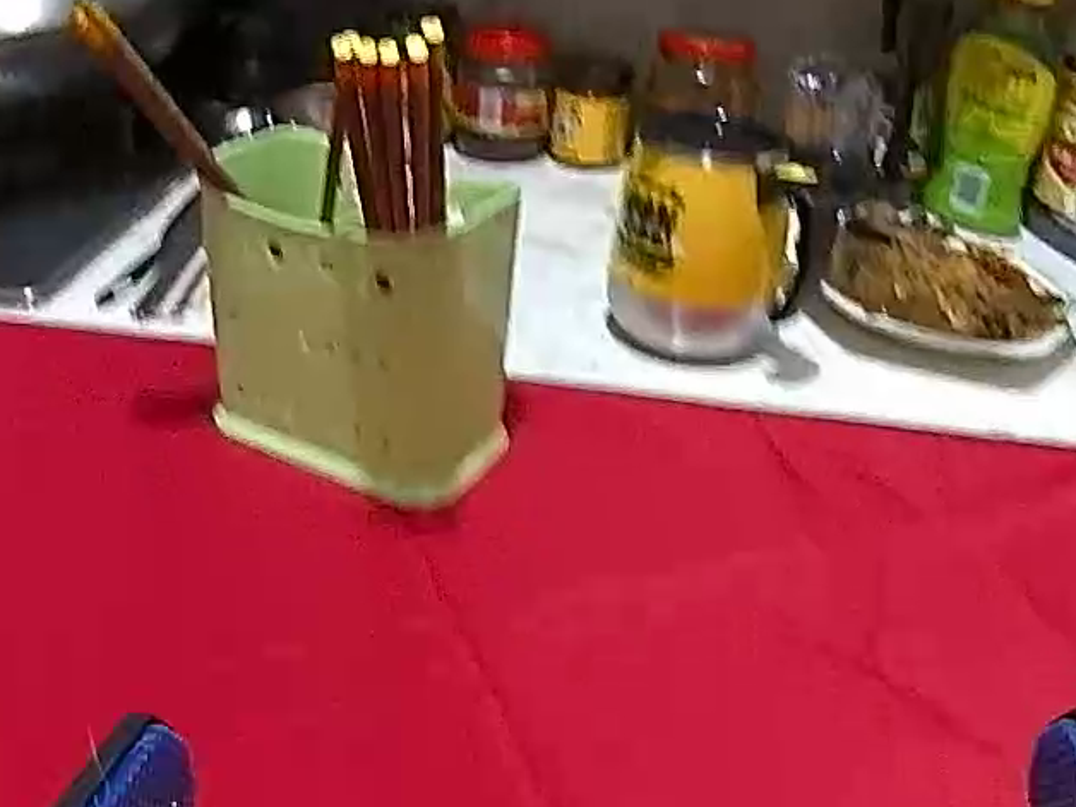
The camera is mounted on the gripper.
Input: Teleop here, how wide is the yellow mug at (711, 239) so I can set the jaws (cm)? Format: JSON
Output: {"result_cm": 11.2}
Input: Can you tell how far the yellow mug at (711, 239) is from the camera (cm)? Format: JSON
Output: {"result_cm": 57.0}
